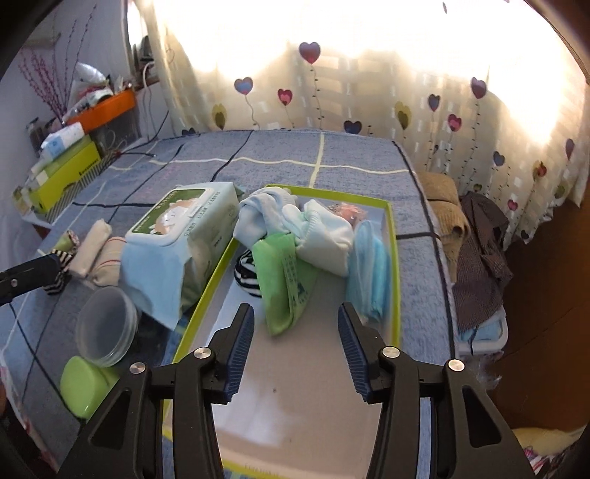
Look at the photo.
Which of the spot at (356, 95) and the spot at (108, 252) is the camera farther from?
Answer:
the spot at (356, 95)
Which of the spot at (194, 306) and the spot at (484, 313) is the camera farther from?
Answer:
the spot at (484, 313)
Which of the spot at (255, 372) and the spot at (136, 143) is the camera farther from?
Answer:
the spot at (136, 143)
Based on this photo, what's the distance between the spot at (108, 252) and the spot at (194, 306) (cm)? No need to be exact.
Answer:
13 cm
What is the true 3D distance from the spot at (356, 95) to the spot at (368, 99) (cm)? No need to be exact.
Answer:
3 cm
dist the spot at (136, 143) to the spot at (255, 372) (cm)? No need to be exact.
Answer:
87 cm
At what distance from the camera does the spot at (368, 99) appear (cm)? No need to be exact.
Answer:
44 cm
